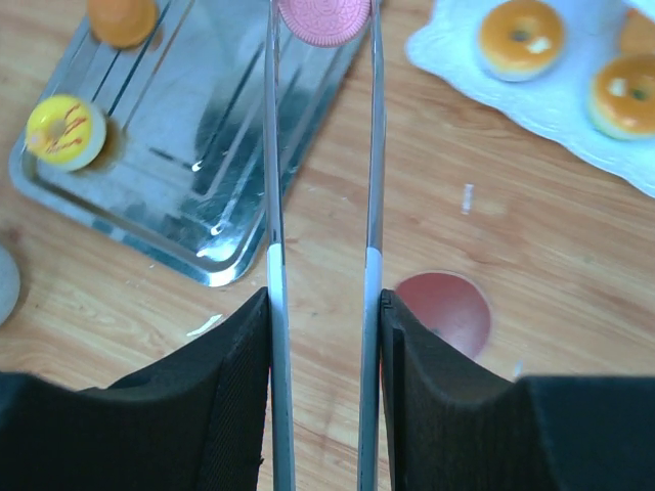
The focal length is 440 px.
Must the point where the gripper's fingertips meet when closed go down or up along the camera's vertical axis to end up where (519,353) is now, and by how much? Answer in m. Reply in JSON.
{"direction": "down", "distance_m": 0.068}

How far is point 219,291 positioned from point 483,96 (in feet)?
0.91

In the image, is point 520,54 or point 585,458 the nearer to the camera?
point 585,458

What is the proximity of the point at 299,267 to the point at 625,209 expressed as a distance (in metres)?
0.28

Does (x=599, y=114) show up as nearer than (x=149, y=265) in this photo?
Yes

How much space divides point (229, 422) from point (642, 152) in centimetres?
39.2

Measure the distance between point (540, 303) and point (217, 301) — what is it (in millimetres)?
271

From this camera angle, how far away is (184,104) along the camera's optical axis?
415mm

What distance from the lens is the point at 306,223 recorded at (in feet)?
1.26

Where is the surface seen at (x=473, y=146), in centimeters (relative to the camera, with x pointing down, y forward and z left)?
(-8.5, 37.2, -12.6)

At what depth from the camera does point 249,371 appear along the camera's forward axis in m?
0.10

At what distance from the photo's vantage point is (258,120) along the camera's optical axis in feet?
1.32

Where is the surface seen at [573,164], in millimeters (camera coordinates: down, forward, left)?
(-68, 358, -207)

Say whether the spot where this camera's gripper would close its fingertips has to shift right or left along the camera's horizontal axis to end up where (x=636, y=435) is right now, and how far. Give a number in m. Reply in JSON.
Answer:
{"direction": "right", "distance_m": 0.021}

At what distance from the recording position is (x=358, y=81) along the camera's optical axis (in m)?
0.39

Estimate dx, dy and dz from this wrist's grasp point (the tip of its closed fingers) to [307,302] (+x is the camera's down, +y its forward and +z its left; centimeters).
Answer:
(3.0, 22.6, 1.7)

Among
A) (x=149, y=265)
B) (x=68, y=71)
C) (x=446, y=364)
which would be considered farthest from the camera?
(x=68, y=71)

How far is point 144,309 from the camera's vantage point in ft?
1.30

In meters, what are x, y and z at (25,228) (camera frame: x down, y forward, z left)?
(-0.016, 0.423, 0.284)

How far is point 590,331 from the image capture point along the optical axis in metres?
0.34

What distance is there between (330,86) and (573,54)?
0.690ft

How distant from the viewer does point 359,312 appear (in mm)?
368

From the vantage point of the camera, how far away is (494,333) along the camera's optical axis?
1.150 feet

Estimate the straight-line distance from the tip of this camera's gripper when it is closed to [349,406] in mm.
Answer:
240

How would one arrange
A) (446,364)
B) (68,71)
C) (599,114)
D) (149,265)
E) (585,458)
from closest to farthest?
(585,458), (446,364), (599,114), (149,265), (68,71)

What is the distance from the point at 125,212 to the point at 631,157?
0.44 metres

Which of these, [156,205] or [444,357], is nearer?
[444,357]
